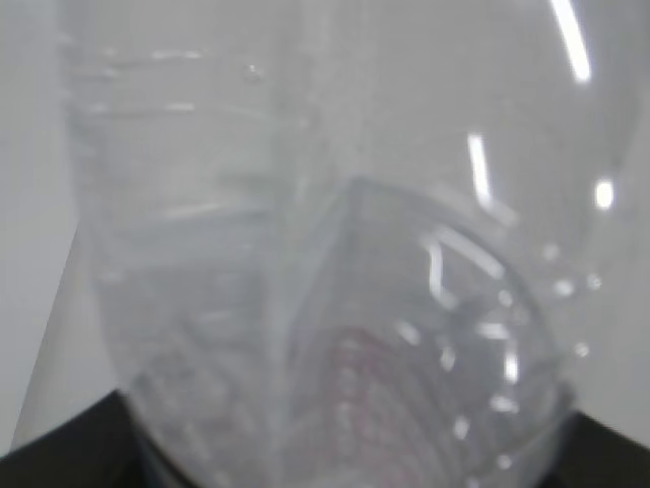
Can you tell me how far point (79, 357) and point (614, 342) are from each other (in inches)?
14.68

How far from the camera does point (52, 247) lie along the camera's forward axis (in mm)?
369

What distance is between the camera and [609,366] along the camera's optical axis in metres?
0.314

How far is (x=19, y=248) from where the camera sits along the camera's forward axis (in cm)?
33.9

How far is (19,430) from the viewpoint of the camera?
351 millimetres

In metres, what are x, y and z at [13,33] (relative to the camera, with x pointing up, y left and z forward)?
(0.121, 0.198, 0.316)

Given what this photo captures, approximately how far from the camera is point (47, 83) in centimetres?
34.9

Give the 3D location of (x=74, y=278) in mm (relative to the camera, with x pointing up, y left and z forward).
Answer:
(-41, 198, 394)

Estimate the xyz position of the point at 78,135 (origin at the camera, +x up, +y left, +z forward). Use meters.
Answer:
(0.067, 0.186, 0.376)

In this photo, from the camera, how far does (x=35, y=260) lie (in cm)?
35.4

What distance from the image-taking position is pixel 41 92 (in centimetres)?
34.4

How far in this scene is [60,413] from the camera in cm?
36.4

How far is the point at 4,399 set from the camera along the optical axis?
33.5 cm

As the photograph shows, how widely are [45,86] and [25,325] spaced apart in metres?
0.166

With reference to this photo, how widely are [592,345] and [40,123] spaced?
0.392m
